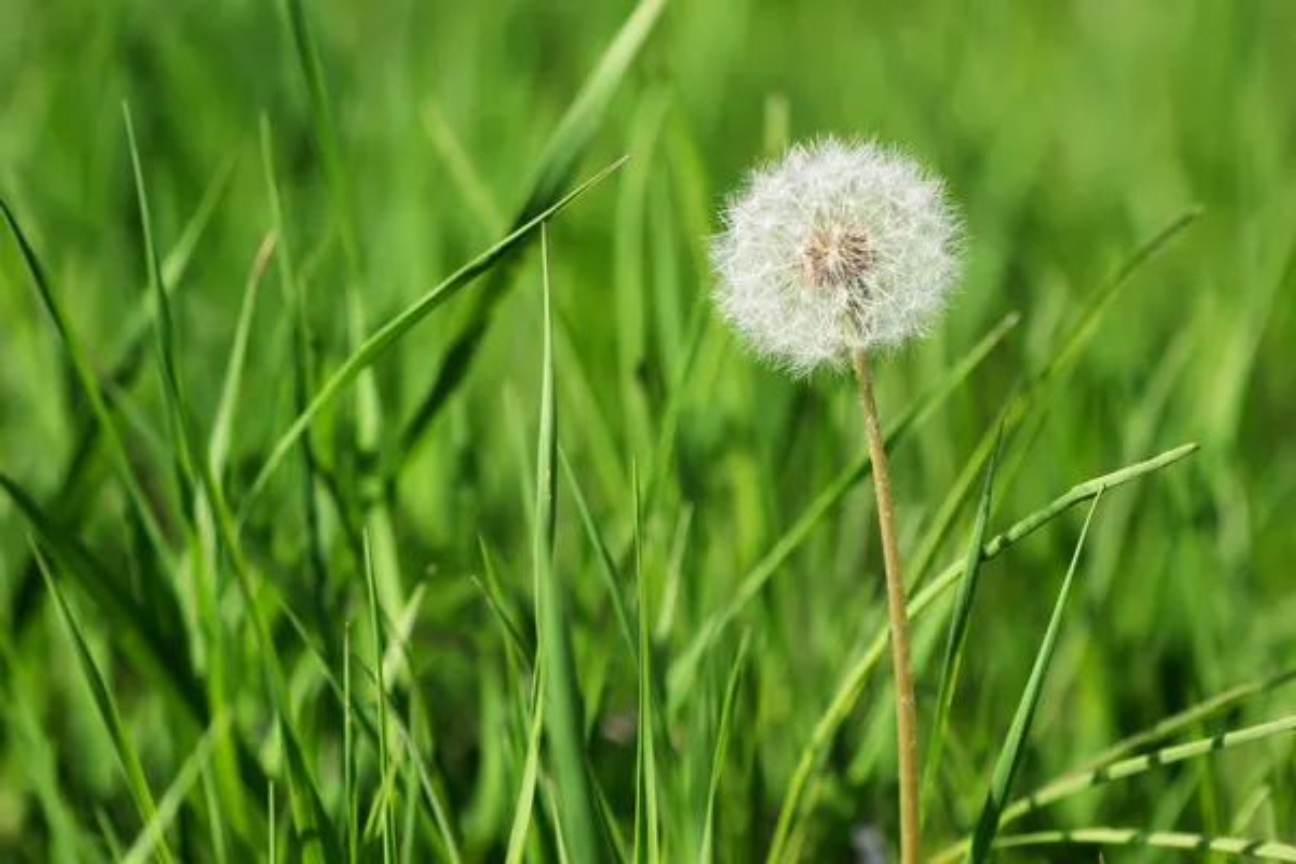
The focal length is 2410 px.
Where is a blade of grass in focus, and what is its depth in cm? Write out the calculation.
Location: (957, 629)
Endpoints: (923, 806), (1005, 417)
Apparent span = √((1005 − 923)² + (806 − 417)²) = 398 px
True span ≈ 6.8 cm
Depth = focal length × true span ÷ apparent span = 2410 × 6.8 ÷ 398 = 41.2 cm
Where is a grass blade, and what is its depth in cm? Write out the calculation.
Location: (817, 513)
Endpoints: (666, 690), (1016, 314)
Apparent span = √((1016 − 666)² + (690 − 314)²) = 514 px
True span ≈ 10.4 cm
Depth = focal length × true span ÷ apparent span = 2410 × 10.4 ÷ 514 = 48.8 cm
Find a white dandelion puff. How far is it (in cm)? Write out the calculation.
Location: (834, 253)
Endpoints: (720, 307), (947, 201)
Apparent span = √((947 − 720)² + (307 − 201)²) = 251 px
True span ≈ 4.3 cm
Depth = focal length × true span ÷ apparent span = 2410 × 4.3 ÷ 251 = 41.3 cm
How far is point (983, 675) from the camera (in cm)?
59.5
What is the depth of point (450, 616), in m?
0.590
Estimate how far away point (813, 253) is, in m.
0.407
